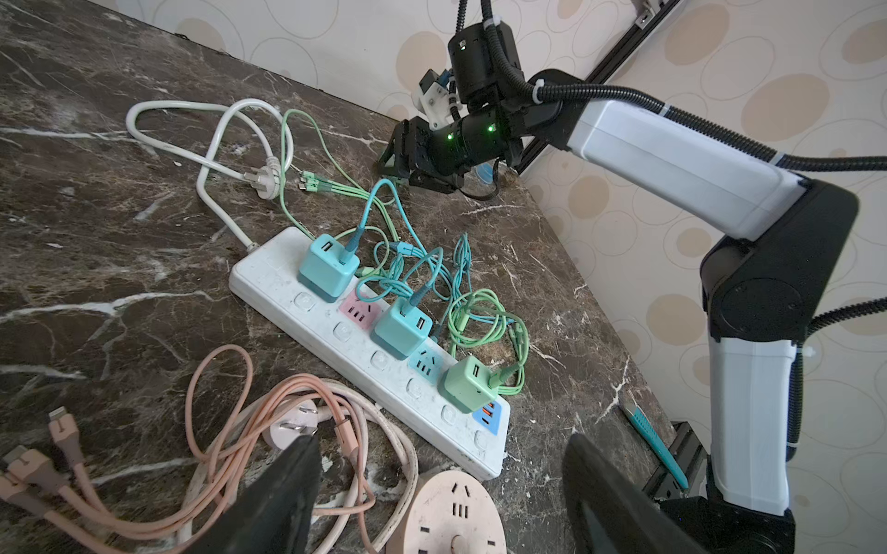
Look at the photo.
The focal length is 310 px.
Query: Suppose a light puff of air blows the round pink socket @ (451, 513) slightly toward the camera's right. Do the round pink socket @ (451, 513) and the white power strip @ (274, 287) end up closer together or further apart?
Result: further apart
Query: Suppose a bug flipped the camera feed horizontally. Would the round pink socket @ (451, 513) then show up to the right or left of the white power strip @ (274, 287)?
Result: left
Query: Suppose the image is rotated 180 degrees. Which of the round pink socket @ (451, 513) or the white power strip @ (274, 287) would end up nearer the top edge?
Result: the round pink socket
